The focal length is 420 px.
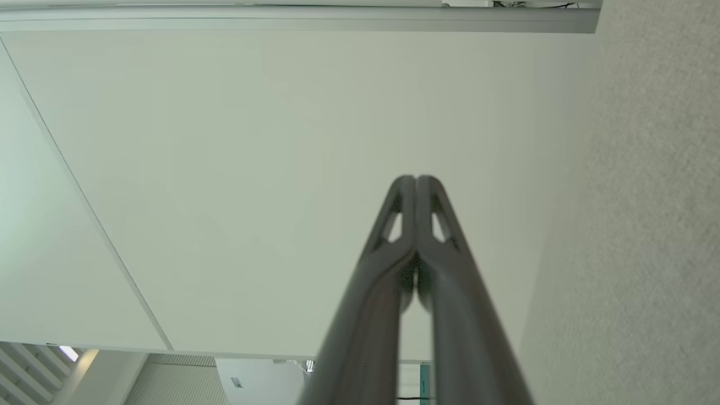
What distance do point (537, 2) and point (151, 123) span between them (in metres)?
0.73

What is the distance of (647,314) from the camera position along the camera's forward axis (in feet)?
0.74

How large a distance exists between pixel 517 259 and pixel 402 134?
0.42m

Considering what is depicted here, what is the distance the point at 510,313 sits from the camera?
40.43 inches

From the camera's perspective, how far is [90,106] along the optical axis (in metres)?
0.84

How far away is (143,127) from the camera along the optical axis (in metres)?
0.85

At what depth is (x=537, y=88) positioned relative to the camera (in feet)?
2.15

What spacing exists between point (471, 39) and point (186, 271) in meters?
0.90

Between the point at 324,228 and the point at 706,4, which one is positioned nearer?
the point at 706,4

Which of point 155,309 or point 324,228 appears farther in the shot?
point 155,309

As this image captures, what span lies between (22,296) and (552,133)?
147.0 cm

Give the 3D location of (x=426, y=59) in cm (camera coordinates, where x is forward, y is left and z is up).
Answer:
(66.1, -11.0, 23.8)

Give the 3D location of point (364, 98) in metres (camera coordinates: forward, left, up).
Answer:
(0.729, -0.009, 0.186)

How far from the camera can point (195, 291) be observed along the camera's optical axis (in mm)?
1174

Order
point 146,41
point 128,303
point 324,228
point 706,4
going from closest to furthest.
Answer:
1. point 706,4
2. point 146,41
3. point 324,228
4. point 128,303

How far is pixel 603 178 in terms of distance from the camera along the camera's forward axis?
0.29 meters

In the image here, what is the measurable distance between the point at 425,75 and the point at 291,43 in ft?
0.75

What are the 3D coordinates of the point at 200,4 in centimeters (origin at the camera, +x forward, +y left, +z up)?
(67.4, 25.4, 31.8)

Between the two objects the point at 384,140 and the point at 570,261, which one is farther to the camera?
the point at 384,140

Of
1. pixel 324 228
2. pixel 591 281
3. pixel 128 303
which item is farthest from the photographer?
pixel 128 303

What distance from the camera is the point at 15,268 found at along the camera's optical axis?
1208 millimetres

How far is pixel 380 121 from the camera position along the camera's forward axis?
75.1 centimetres

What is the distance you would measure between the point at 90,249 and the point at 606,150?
1.20m
